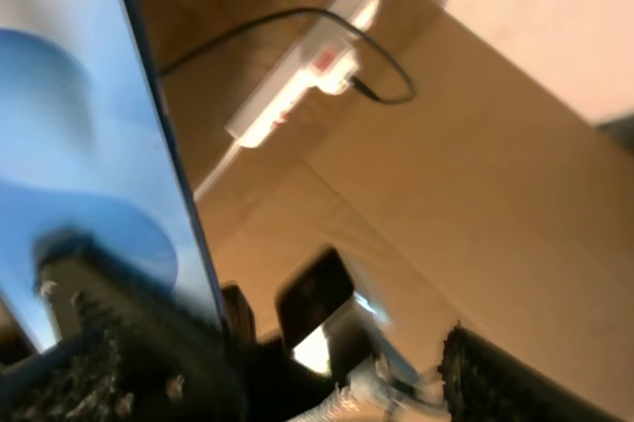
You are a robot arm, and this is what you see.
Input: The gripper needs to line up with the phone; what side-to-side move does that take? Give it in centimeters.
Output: left by 7.3 cm
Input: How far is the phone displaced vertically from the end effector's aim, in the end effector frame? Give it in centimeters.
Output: up by 3.8 cm
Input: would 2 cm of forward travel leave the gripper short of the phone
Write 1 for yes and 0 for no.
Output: 1
